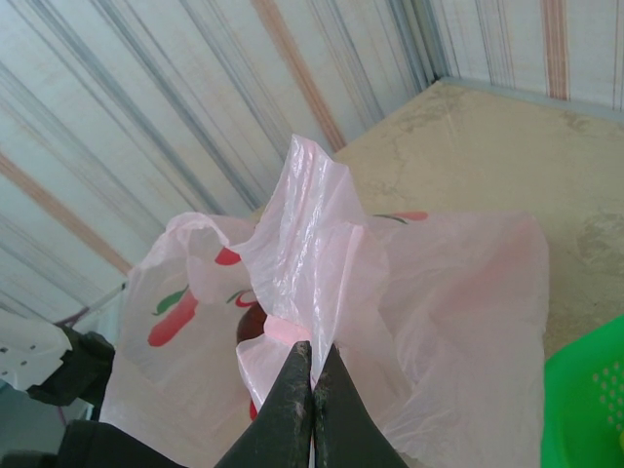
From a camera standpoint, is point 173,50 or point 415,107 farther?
point 415,107

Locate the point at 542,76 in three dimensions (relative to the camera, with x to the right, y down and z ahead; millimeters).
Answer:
(366, -244, 598)

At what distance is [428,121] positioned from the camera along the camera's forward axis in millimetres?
692

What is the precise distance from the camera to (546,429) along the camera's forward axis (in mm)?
226

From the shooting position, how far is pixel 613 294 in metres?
0.35

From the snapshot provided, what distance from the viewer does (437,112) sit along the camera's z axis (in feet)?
2.29

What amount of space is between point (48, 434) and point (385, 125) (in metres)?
0.79

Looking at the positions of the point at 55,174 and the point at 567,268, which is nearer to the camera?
the point at 567,268

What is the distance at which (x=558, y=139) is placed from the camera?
511 millimetres

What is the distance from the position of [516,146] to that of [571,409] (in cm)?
40.4

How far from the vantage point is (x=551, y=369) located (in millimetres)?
243

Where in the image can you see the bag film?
[312, 293]

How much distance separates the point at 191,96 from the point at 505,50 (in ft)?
1.80

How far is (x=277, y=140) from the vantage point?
796 millimetres

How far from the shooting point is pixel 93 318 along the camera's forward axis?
0.78 meters

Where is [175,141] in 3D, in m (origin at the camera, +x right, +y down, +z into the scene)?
(-0.254, -0.171, 0.728)

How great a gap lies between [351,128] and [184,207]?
394 millimetres

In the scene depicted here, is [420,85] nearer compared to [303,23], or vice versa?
[303,23]
